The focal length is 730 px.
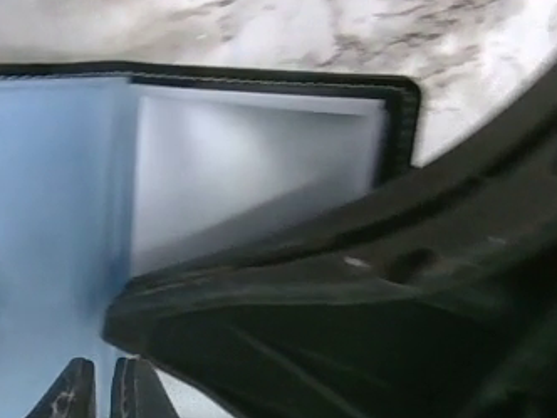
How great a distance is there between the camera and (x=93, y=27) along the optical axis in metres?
0.179

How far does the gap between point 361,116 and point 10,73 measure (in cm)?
8.3

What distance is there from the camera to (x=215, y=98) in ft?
0.584

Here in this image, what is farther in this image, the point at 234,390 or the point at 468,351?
the point at 234,390

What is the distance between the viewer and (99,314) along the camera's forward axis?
18.3 cm

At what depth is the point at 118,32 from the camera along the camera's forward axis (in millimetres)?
185

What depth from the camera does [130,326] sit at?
0.173m

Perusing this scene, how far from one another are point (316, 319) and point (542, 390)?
0.144ft

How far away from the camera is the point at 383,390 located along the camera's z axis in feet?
0.515

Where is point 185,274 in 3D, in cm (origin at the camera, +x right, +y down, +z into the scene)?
(-2.2, 1.5, 17.1)

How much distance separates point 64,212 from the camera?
0.558ft

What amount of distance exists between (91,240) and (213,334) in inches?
1.54

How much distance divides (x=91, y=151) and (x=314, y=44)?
95mm

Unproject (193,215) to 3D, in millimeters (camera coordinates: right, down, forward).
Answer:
(-22, 2, 183)

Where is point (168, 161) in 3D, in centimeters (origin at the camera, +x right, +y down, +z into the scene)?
(-2.8, -1.2, 18.1)

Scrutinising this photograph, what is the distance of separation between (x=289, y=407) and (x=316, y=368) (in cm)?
1.5

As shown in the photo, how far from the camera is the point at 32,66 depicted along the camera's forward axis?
0.169 m

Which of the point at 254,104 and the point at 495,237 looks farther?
the point at 254,104

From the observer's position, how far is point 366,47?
260 millimetres

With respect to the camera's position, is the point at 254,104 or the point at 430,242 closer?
the point at 430,242

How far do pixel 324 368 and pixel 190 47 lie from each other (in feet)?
0.315
